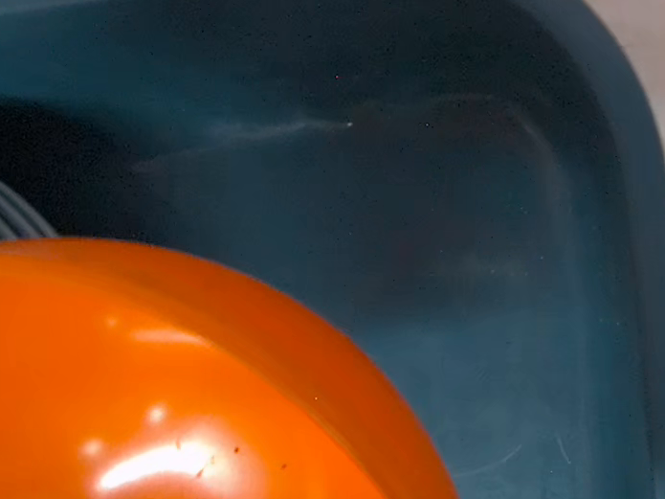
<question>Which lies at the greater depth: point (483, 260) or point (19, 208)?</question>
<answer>The farther one is point (19, 208).</answer>
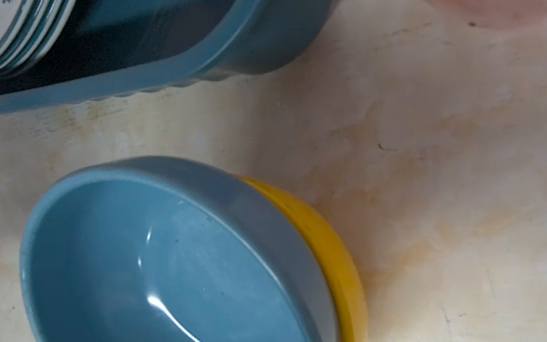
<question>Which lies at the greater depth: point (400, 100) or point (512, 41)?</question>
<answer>The farther one is point (400, 100).</answer>
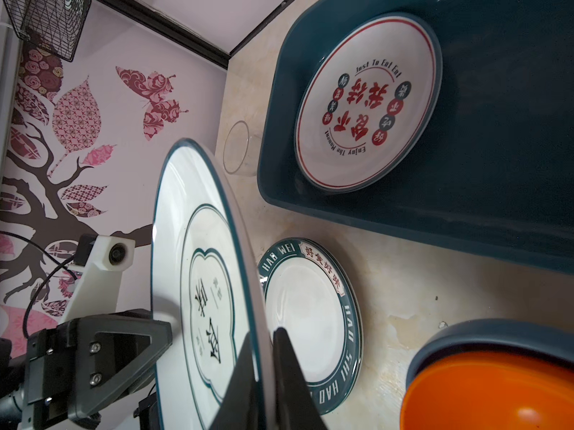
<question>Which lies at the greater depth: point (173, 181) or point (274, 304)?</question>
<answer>The farther one is point (274, 304).</answer>
